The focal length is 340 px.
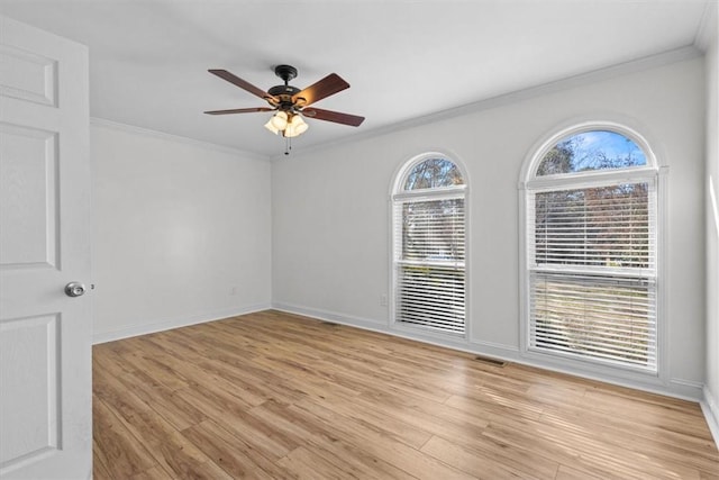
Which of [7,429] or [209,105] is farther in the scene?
[209,105]

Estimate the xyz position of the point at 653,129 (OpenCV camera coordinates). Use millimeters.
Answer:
(2292, -859, 2656)

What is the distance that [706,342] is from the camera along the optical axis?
245 cm

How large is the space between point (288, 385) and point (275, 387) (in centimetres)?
10

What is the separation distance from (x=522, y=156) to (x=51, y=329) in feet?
12.0

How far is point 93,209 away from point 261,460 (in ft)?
11.8

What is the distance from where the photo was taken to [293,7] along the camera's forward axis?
2.05 m

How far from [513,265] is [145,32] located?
3.54 m

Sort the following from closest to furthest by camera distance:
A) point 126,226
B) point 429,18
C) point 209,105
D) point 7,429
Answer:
point 7,429 < point 429,18 < point 209,105 < point 126,226

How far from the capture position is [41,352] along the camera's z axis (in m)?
1.54

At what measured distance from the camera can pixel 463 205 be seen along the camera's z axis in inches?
149

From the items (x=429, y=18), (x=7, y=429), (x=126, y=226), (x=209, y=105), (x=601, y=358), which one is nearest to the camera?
(x=7, y=429)

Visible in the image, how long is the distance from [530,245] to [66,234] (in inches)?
137

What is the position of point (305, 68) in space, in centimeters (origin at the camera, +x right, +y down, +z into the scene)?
(-44, -139, 276)

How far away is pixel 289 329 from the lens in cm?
448

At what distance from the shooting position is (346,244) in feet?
15.8

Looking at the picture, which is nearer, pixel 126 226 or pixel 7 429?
pixel 7 429

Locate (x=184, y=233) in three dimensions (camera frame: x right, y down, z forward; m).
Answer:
(-2.43, -0.09, 4.75)

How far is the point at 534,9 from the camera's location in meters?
2.08

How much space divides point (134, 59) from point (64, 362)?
223cm

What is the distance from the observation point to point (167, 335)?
4.25 m

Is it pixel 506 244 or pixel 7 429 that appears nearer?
pixel 7 429

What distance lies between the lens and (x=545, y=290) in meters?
3.22
